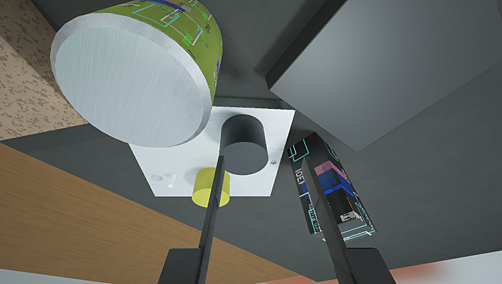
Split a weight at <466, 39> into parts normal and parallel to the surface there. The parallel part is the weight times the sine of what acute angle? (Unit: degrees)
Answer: 0 degrees
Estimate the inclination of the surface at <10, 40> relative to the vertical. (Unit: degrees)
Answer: 0 degrees
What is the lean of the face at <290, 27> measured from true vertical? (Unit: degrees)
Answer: 90 degrees
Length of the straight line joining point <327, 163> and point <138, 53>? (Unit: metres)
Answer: 0.208 meters
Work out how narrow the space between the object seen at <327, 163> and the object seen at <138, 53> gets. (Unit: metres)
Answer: 0.155 meters
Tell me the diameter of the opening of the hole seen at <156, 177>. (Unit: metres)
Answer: 0.017 meters
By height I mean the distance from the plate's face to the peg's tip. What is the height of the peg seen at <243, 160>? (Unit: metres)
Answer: 0.047 meters
